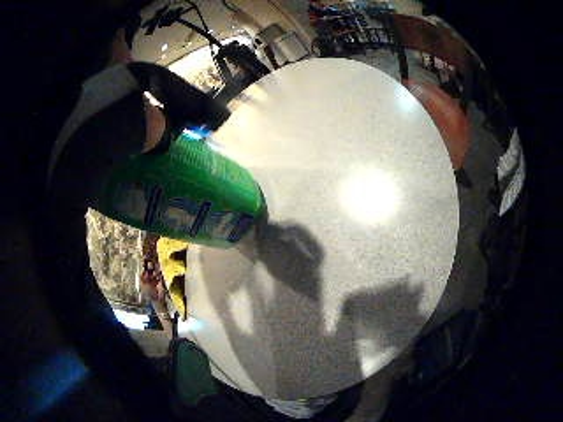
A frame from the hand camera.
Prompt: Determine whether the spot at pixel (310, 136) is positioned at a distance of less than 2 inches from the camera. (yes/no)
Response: no

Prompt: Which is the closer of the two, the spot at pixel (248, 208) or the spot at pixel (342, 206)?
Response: the spot at pixel (342, 206)

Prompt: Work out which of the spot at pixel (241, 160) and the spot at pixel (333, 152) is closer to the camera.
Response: the spot at pixel (333, 152)

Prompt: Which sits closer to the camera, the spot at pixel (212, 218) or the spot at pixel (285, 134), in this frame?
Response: the spot at pixel (212, 218)

